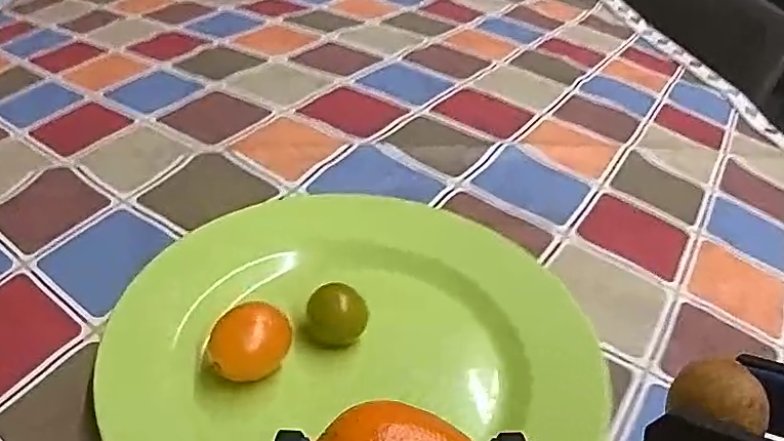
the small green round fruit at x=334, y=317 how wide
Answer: Approx. 2.8 centimetres.
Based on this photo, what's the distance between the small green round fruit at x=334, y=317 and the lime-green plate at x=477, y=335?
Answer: Approx. 7.0 centimetres.
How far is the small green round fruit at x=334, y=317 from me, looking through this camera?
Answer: Approx. 27.5 centimetres.
